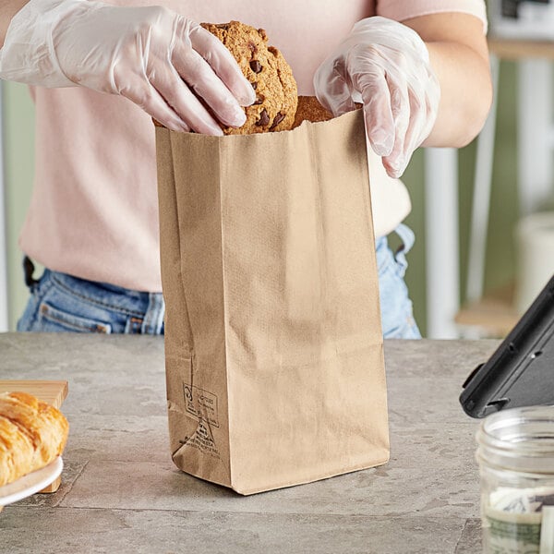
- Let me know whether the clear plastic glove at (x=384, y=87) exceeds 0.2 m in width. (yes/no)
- No
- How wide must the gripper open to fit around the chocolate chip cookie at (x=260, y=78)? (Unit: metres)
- 0.083 m
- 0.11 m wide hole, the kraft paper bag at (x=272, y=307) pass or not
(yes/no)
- No
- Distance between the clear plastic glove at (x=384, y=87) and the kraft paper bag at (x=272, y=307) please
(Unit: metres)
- 0.189 m
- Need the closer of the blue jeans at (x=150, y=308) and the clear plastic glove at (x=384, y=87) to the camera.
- The clear plastic glove
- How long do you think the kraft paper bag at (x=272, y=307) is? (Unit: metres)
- 0.246 m
